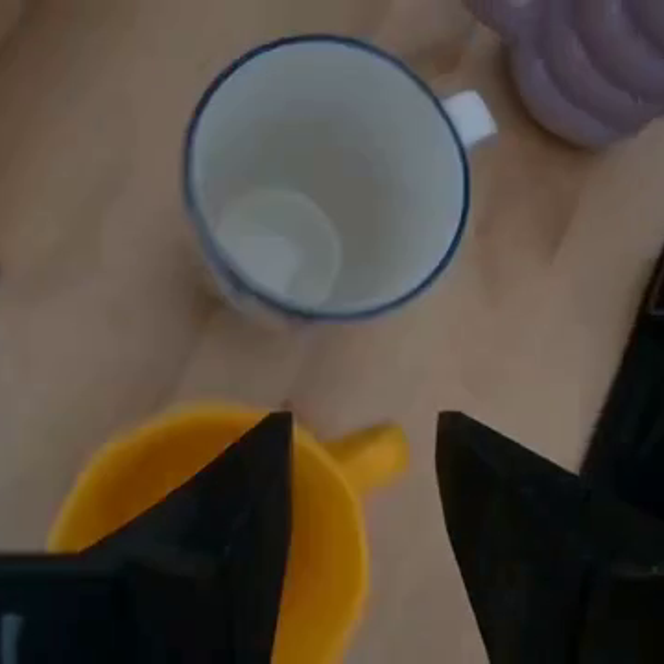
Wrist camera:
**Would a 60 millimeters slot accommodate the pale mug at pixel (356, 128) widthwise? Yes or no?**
no

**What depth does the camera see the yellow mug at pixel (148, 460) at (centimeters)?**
around 17.6 centimeters

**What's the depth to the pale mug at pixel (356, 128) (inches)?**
around 7.7 inches

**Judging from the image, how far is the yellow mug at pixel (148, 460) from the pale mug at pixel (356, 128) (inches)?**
around 4.9 inches

